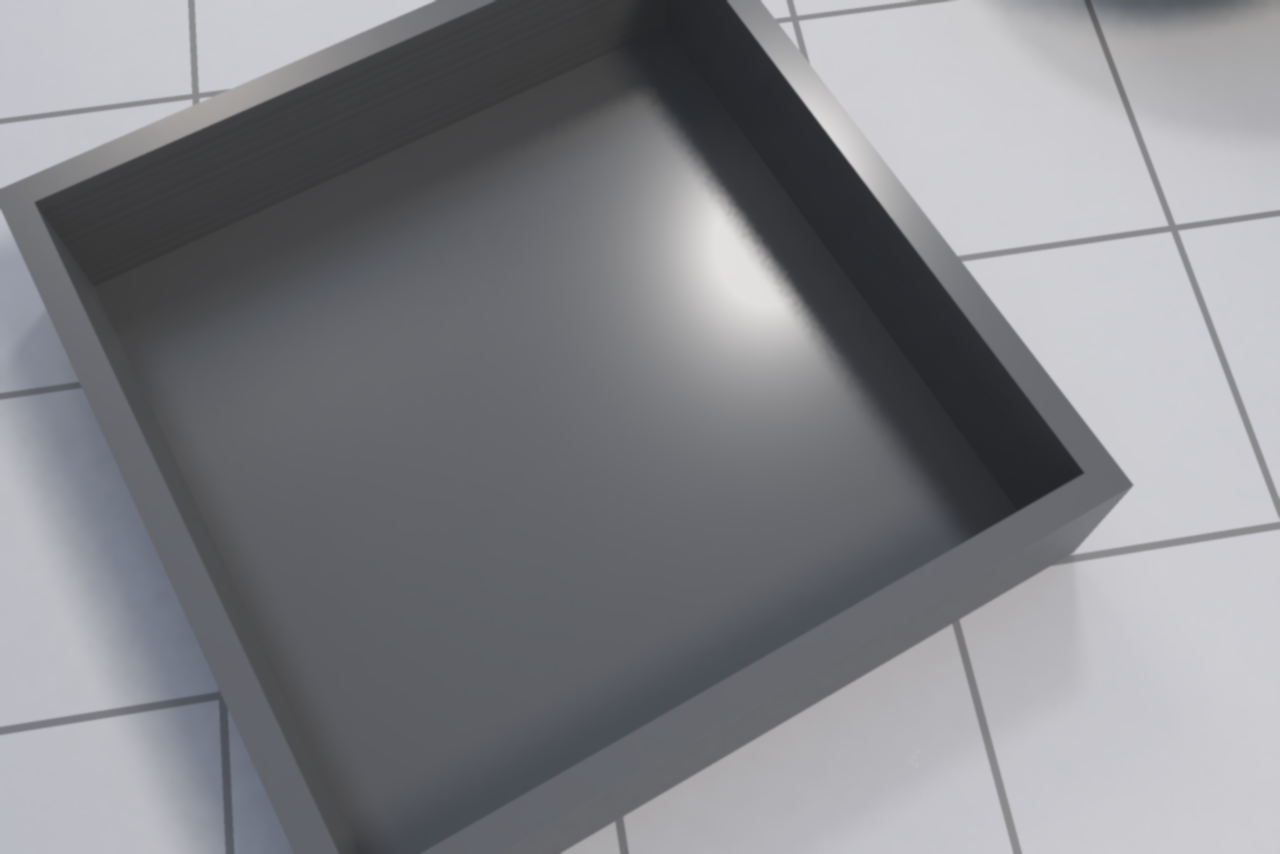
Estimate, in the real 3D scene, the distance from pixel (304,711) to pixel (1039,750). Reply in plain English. distance from pixel (304,711) to pixel (1039,750) is roughly 4.3 inches
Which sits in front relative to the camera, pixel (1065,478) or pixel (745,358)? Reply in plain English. Out of pixel (1065,478) and pixel (745,358), closest to the camera is pixel (1065,478).
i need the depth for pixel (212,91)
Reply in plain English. Relative to the camera, pixel (212,91) sits at a depth of 10.0 inches.
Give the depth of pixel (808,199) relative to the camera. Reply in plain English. Seen from the camera, pixel (808,199) lies at a depth of 9.2 inches.
